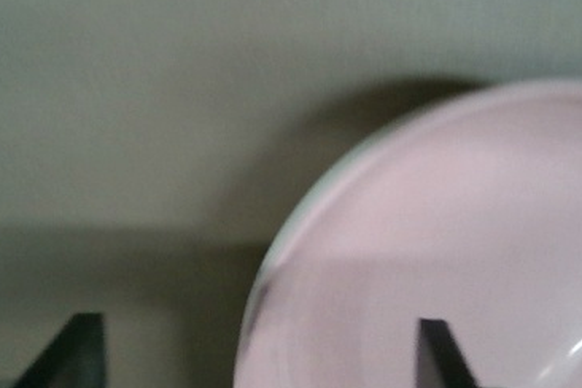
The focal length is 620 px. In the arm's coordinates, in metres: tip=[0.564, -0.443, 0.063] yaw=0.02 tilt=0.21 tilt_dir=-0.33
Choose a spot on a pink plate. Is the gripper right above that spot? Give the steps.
Pink plate: at (560, 218)
Going straight down, the gripper lands at: (248, 312)
Offset right in the image ~ 0.116 m
Offset up in the image ~ 0.017 m
Image right, in the arm's axes = (cos(yaw), sin(yaw)) = (cos(0.02), sin(0.02)) = (1.000, 0.020)
Image up, in the arm's axes = (-sin(yaw), cos(yaw)) = (-0.020, 1.000)
Move = offset right * image right + offset up * image up = 0.116 * (1.000, 0.020) + 0.017 * (-0.020, 1.000) = (0.116, 0.019) m
New position = tip + move = (0.564, -0.443) + (0.116, 0.019) = (0.680, -0.424) m
Length of the move = sqrt(0.116**2 + 0.019**2) = 0.118 m
Lined up (within 0.02 m)? 0.118 >= 0.02, so no
